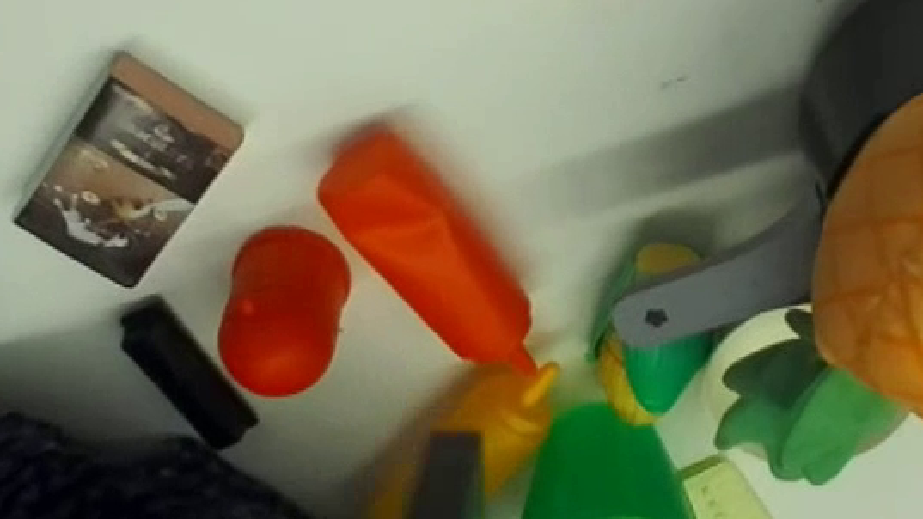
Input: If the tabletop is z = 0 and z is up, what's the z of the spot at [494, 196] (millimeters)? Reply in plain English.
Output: The spot at [494, 196] is 0 mm above the tabletop.
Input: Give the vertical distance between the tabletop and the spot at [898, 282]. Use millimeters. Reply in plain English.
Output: Relative to the tabletop, the height of the spot at [898, 282] is 136 mm.
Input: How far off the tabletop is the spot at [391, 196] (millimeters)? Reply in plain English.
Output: The spot at [391, 196] is 32 mm above the tabletop.
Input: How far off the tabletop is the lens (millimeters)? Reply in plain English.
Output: The camera is 409 mm above the tabletop.
